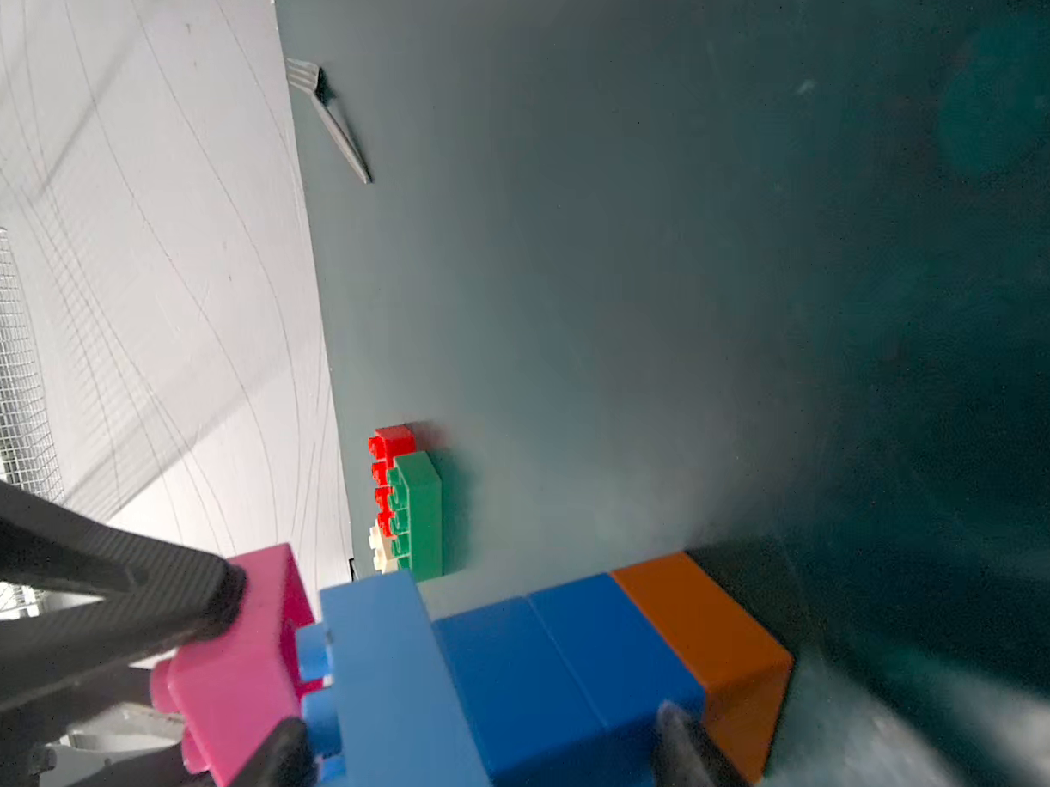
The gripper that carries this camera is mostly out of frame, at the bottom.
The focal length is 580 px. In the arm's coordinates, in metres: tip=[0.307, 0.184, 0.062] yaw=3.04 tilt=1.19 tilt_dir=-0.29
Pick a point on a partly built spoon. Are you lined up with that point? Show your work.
Partly built spoon: pixel (534, 701)
Spot straight below the gripper: (730, 668)
Gap right in the picture: about 0.004 m
Gap up in the picture: about 0.010 m (measured in the arm's xy plane; from this camera angle, the point appears below the landing spot)
Picture right, in the arm's axes = (cos(yaw), sin(yaw)) = (cos(3.04), sin(3.04)) = (-0.995, 0.101)
Picture up, in the arm's axes = (-sin(yaw), cos(yaw)) = (-0.101, -0.995)
Move = gap right * picture right + gap up * picture up = 0.004 * (-0.995, 0.101) + 0.010 * (-0.101, -0.995) = (-0.005, -0.010) m
Goal = tip + move = (0.307, 0.184) + (-0.005, -0.010) = (0.302, 0.174) m
Distance to move = sqrt((-0.005)^2 + (-0.010)^2) = 0.011 m
Lined up (within 0.02 m)? 0.011 < 0.02, so yes
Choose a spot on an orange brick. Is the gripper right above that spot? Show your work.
Orange brick: pixel (716, 638)
Spot straight below the gripper: (730, 668)
Gap right in the picture: about 0.005 m (measured in the arm's xy plane; from this camera angle, the point appears left of the landing spot)
Gap up in the picture: about 0.013 m
Picture right, in the arm's axes = (cos(yaw), sin(yaw)) = (cos(3.04), sin(3.04)) = (-0.995, 0.101)
Picture up, in the arm's axes = (-sin(yaw), cos(yaw)) = (-0.101, -0.995)
Move = gap right * picture right + gap up * picture up = 0.005 * (-0.995, 0.101) + 0.013 * (-0.101, -0.995) = (-0.006, -0.012) m
Goal = tip + move = (0.307, 0.184) + (-0.006, -0.012) = (0.301, 0.172) m
Distance to move = sqrt((-0.006)^2 + (-0.012)^2) = 0.013 m
Lined up (within 0.02 m)? 0.013 < 0.02, so yes
